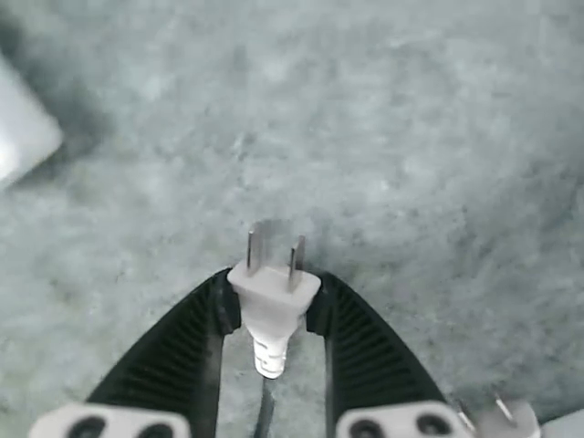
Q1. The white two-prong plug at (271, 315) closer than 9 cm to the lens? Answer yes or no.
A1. No.

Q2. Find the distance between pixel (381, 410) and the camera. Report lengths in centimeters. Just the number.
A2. 7.4

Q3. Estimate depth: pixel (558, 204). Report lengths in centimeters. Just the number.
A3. 10.6

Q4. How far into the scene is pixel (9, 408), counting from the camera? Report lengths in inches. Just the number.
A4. 6.0

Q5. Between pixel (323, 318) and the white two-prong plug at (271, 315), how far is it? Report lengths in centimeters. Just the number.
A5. 1.5

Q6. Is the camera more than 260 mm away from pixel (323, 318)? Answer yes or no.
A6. No.

